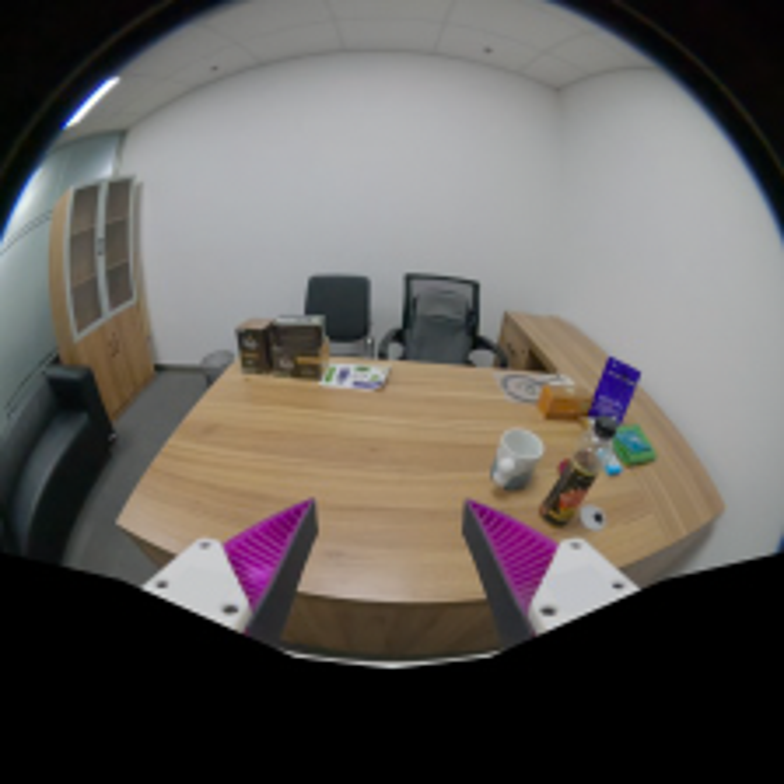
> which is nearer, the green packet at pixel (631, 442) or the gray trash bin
green packet
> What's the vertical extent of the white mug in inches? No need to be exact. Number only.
4
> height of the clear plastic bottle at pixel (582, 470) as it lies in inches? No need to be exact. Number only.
9
